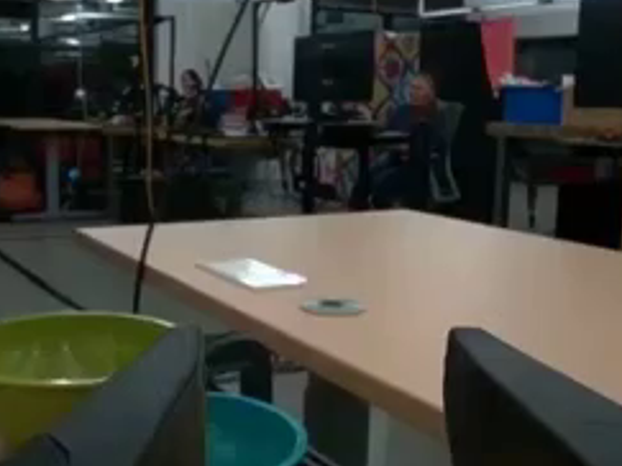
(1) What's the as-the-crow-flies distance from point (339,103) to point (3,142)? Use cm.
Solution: 255.7 centimeters.
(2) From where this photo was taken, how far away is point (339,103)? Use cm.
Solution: 486.1 centimeters.
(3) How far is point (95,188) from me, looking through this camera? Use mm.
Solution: 5964 millimeters.
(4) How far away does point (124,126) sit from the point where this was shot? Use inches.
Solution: 227.6 inches.
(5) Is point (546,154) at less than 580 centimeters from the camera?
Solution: Yes.
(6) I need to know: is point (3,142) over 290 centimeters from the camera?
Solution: Yes.
